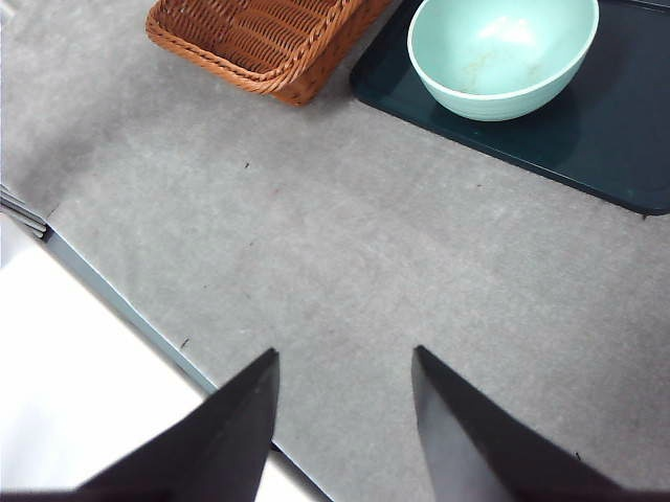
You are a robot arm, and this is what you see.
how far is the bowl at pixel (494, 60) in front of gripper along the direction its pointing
29.0 centimeters.
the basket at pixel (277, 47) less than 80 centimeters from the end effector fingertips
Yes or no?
Yes.
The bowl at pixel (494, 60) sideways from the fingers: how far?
Right: 11.7 centimeters.
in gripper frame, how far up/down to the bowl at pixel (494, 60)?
Up: 7.6 centimeters.
